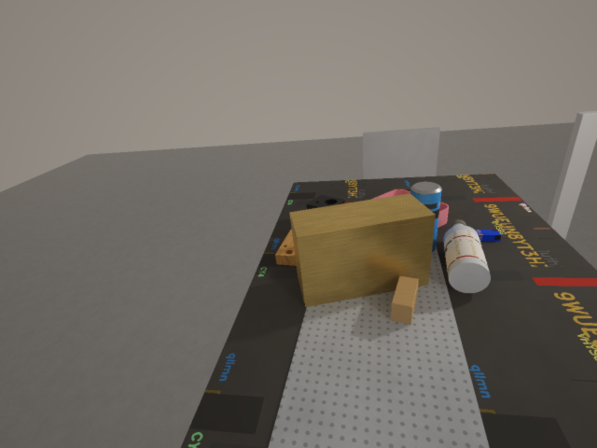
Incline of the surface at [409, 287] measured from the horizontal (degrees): 0
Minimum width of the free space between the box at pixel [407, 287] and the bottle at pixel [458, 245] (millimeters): 50
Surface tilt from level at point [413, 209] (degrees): 0
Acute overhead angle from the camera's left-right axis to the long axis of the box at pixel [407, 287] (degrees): 66
